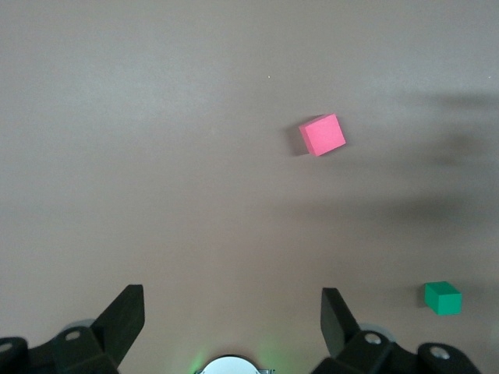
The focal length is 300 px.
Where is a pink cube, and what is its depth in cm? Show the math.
Position in the image: (321, 132)
Edges: (304, 142), (340, 127)
Size in pixels = sqrt((340 - 304)**2 + (142 - 127)**2) = 39 px
Physical size ~ 7.0 cm
Depth = focal length * physical size / size in pixels = 300 * 7.0 / 39 = 53.8 cm
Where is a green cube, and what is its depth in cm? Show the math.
Position in the image: (442, 298)
Edges: (443, 281), (443, 314)
Size in pixels = 314 - 281 = 33 px
Physical size ~ 7.1 cm
Depth = focal length * physical size / size in pixels = 300 * 7.1 / 33 = 64.5 cm
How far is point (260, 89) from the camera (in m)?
0.586
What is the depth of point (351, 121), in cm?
60.3
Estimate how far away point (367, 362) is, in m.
0.091
